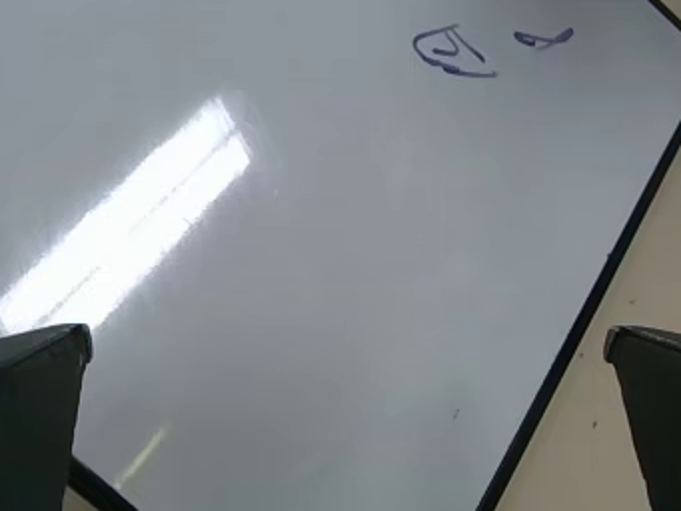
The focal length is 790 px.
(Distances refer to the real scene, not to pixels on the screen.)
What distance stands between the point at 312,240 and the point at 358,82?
0.058m

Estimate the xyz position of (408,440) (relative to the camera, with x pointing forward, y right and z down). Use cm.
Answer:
(20.4, 1.7, 4.8)

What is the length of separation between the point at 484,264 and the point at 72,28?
13.4cm

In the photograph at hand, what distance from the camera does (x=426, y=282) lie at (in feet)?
0.743

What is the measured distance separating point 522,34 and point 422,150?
0.074m

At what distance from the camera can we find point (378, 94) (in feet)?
0.806

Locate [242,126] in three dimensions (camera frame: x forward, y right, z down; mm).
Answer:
(220, -28, -36)

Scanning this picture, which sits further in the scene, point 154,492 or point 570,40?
point 570,40

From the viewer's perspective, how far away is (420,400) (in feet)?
0.691

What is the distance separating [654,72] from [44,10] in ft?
0.744

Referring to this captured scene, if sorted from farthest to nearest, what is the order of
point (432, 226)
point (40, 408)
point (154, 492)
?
point (432, 226) → point (154, 492) → point (40, 408)

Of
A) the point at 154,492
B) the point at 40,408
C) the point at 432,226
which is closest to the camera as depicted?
the point at 40,408

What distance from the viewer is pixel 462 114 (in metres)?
0.258

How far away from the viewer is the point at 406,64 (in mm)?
256

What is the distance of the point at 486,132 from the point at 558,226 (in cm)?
3.8

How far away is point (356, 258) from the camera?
0.220 metres

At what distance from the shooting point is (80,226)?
189 mm

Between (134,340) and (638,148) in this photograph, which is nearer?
(134,340)

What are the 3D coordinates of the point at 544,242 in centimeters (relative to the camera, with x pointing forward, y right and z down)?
(25.2, 6.4, -0.4)

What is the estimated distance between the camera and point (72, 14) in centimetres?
20.8

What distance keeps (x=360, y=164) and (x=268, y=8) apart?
56 mm

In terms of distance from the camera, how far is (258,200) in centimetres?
21.3
